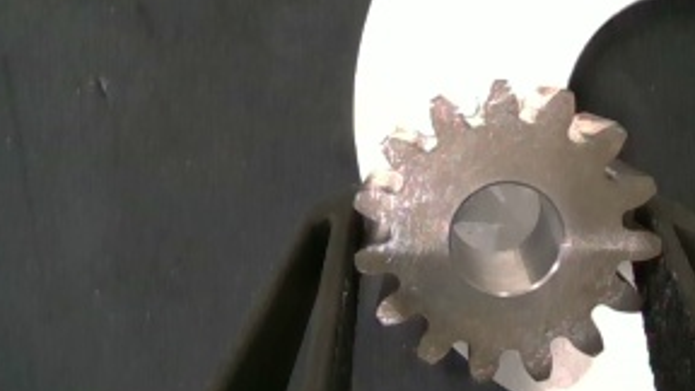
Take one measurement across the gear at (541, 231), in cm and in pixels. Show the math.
True span: about 3.8 cm
Opposite edges: (372, 231), (647, 231)
Span in pixels = 647 - 372 = 275 px
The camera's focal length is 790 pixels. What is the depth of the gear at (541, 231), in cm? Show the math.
Distance = focal length * true span / span in pixels = 790 * 3.8 / 275 = 10.9 cm
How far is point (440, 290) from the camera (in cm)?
10.7
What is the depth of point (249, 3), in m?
0.165
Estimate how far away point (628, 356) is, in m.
0.170
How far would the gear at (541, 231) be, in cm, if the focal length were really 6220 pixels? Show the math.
Distance = focal length * true span / span in pixels = 6220 * 3.8 / 275 = 85.9 cm
